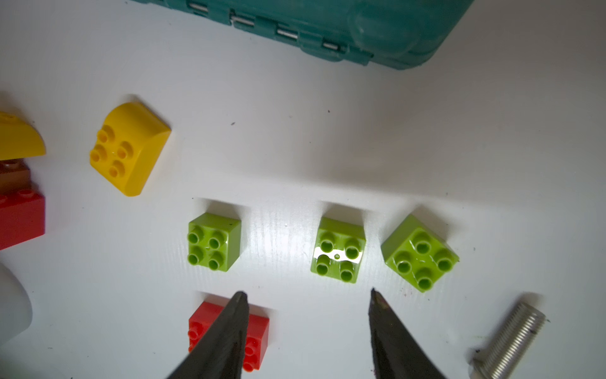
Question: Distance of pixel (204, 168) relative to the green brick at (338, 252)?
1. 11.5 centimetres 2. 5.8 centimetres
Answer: 1

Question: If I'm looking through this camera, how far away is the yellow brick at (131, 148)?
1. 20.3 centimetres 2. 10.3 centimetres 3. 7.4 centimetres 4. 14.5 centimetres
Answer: 4

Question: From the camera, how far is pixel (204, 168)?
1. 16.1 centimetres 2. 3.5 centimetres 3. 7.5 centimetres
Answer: 1

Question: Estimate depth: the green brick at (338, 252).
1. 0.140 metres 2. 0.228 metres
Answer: 1

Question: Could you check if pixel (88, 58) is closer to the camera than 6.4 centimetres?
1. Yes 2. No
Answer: 2

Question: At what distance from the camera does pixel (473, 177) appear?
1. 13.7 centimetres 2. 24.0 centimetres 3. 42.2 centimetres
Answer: 1

